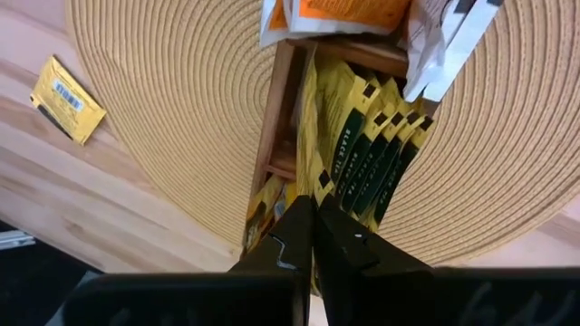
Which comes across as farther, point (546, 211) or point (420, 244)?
point (420, 244)

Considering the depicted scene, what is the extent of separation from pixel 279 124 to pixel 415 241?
0.513 feet

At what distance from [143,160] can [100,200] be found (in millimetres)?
117

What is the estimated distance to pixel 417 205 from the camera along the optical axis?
0.22 meters

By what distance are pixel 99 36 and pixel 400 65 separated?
8.72 inches

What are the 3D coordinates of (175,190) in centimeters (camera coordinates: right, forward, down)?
(-11.3, 29.8, 3.0)

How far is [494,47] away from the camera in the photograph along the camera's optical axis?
153 millimetres

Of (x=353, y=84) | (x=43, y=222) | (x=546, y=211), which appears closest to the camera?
(x=353, y=84)

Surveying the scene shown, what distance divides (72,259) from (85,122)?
0.32 m

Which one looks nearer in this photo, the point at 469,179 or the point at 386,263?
the point at 386,263

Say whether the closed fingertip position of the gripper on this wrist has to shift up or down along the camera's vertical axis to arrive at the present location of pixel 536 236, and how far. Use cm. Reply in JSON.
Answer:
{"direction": "down", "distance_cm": 3.5}

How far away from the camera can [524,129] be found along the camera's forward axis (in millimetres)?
169

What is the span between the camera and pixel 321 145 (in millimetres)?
138

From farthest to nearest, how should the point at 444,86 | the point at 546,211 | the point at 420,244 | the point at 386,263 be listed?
the point at 420,244, the point at 546,211, the point at 444,86, the point at 386,263

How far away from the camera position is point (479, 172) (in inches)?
7.50

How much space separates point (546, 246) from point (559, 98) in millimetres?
114

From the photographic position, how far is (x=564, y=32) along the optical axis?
14.0 cm

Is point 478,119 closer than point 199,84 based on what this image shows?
Yes

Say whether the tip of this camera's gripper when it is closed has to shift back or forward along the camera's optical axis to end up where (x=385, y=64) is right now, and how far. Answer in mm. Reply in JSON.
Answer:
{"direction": "forward", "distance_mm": 18}

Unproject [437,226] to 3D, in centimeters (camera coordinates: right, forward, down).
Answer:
(11.4, 22.5, 5.0)

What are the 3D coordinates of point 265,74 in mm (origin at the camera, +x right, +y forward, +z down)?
(-15, 202, -59)

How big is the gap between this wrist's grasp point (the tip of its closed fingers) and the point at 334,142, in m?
0.04

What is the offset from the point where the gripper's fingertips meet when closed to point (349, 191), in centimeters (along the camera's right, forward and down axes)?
(1.7, 2.4, -0.5)

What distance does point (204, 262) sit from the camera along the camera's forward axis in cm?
35.6

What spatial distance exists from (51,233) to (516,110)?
57.8cm

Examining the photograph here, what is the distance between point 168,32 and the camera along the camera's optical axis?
207 mm

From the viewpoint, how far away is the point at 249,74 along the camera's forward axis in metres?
0.20
